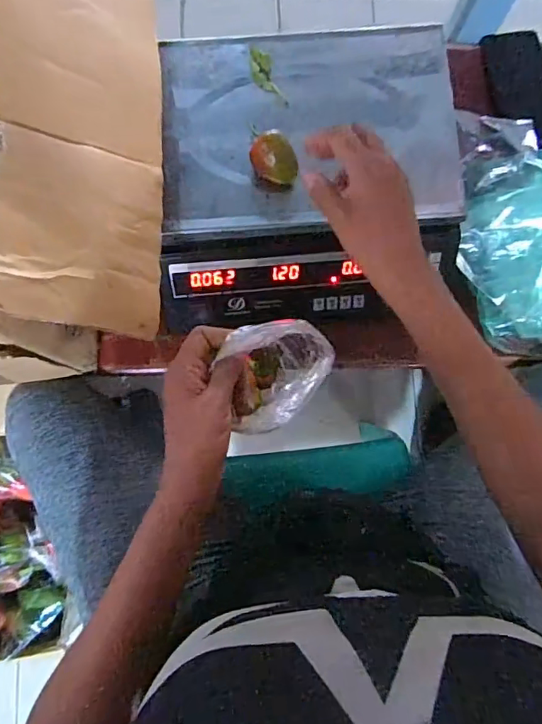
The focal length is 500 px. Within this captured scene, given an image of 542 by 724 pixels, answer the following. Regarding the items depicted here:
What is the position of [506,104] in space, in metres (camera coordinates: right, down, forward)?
(0.326, -0.356, 0.686)

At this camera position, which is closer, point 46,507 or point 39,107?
point 39,107

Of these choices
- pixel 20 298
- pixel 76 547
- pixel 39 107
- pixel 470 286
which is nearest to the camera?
pixel 20 298

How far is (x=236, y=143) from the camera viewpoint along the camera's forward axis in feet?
1.751

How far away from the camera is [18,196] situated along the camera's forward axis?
1.195 ft

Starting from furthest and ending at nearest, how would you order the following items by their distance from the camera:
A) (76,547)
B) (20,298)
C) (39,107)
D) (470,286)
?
1. (470,286)
2. (76,547)
3. (39,107)
4. (20,298)

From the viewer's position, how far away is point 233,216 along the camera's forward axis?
54.1 cm

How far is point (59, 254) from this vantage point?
0.383m

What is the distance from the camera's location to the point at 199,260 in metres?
0.550

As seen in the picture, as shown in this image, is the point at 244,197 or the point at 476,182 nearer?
the point at 244,197

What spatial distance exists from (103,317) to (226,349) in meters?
0.107

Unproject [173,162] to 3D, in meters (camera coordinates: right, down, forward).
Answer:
(-0.102, -0.210, 0.522)

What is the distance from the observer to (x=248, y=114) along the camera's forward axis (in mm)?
536

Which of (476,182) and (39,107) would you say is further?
(476,182)

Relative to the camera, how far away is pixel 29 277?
366 mm

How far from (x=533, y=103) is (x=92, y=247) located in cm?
61.8

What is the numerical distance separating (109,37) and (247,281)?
0.263 metres

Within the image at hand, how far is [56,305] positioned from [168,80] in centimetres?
30.0

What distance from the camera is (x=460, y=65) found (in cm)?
70.8

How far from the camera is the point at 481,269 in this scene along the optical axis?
0.584 metres

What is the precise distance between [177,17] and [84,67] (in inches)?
29.90

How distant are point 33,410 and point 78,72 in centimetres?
33.2

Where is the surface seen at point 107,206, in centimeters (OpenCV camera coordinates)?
(-13.9, -13.3, 42.3)
